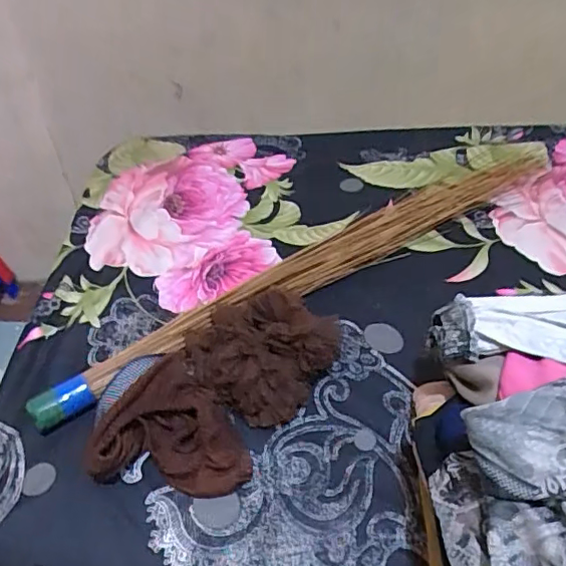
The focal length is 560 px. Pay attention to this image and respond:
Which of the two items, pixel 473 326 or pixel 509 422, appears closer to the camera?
pixel 509 422

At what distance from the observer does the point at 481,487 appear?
1.216 feet

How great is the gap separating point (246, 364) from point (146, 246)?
30.4 cm

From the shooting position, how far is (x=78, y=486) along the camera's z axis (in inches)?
21.56

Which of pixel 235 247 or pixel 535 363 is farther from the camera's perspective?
pixel 235 247

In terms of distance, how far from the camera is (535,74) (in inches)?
44.73

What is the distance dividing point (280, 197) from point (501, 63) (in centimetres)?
57.9

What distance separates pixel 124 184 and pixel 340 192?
0.342m

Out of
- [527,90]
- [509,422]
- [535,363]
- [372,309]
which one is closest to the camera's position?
[509,422]

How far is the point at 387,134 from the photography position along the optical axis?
0.919 m

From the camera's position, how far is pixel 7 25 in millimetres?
1162

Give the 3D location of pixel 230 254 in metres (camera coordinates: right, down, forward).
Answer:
(-0.072, -0.039, 0.772)

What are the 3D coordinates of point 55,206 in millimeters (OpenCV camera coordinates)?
(-559, -189, 1386)

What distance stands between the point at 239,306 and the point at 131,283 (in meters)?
0.192

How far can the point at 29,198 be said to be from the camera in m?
1.377

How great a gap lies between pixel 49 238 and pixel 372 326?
1195 mm

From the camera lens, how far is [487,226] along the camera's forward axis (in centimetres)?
78.7

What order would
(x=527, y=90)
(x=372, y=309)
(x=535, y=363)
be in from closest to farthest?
1. (x=535, y=363)
2. (x=372, y=309)
3. (x=527, y=90)

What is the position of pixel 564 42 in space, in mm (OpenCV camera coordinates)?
(530, -453, 1062)

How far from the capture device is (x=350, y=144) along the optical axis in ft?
3.072

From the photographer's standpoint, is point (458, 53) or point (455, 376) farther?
point (458, 53)

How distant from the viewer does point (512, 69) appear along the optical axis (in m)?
1.119

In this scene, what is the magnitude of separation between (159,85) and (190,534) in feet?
3.068
